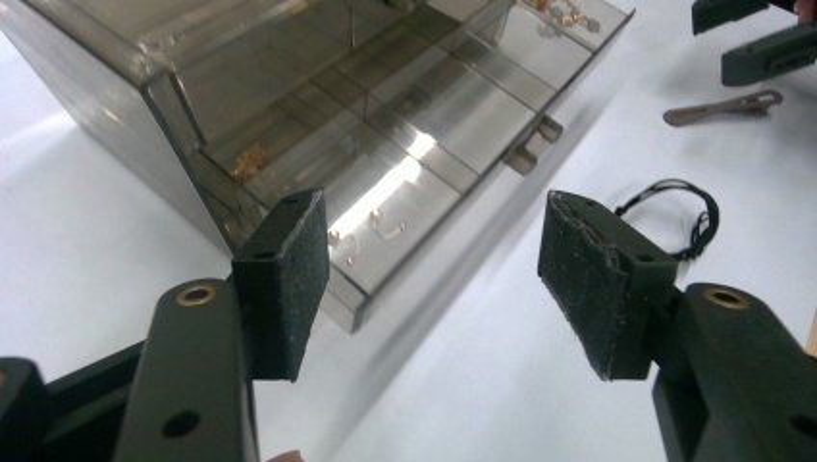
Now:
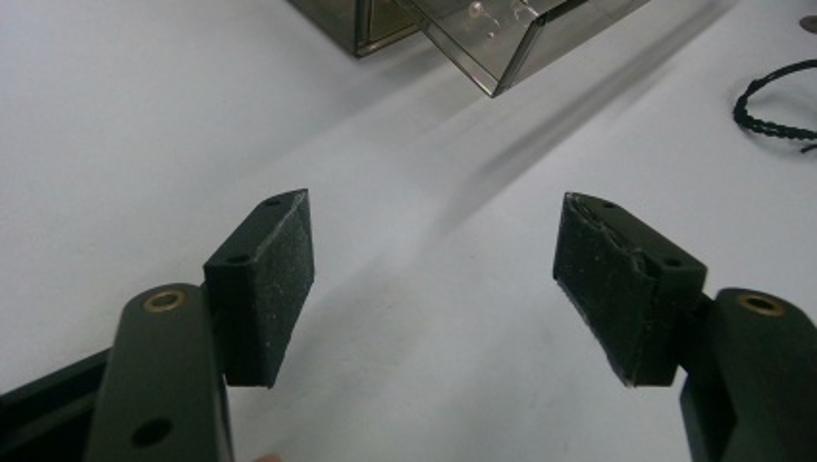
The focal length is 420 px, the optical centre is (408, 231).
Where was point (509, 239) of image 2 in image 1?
[396, 441]
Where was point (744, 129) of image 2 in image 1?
hidden
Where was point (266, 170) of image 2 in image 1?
hidden
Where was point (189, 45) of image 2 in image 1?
[78, 282]
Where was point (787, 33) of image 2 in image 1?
[653, 130]
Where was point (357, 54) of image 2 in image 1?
hidden
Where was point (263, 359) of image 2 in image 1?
on the gripper
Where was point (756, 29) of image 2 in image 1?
[626, 131]
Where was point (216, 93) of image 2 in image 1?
[107, 335]
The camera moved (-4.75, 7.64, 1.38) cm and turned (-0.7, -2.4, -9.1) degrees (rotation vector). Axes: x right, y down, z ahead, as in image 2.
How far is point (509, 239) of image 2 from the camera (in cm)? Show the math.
In image 1: (396, 441)
Lens distortion: small
With the camera's turn undone = (396, 441) rotated by (0.7, 2.4, 9.1) degrees = (381, 431)
Disparity in y = 431 - 239 = 192 px
Pixels from centre = 431 - 231 = 200 px
Depth = (focal length * move down - pixels from centre * move ahead) / disparity = (420 * 7.64 - 200 * 1.38) / 192 = (3208.8 - 276) / 192 = 2932.8 / 192 = 15.3 cm
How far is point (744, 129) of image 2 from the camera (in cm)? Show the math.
In image 1: hidden, so can't triangulate
Depth by eye: about 20.2 cm
